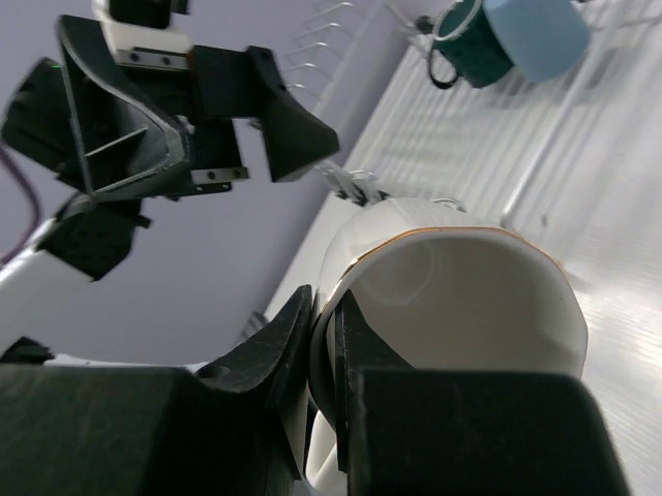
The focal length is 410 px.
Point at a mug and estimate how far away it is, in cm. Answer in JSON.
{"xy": [543, 35], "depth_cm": 41.3}
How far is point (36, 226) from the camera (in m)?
0.638
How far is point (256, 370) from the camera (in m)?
0.074
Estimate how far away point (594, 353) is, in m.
0.349
